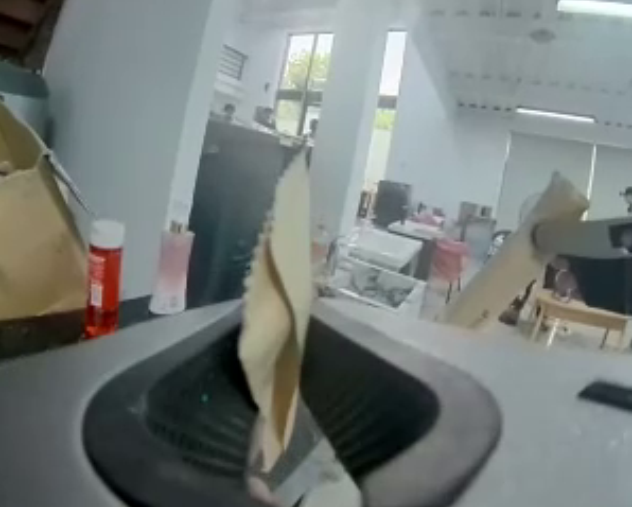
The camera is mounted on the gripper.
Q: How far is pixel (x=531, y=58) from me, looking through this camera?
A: 3.23 m
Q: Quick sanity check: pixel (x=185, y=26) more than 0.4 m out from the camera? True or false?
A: true
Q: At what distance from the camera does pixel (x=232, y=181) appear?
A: 1.21 m
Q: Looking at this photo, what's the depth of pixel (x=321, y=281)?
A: 1.30 m
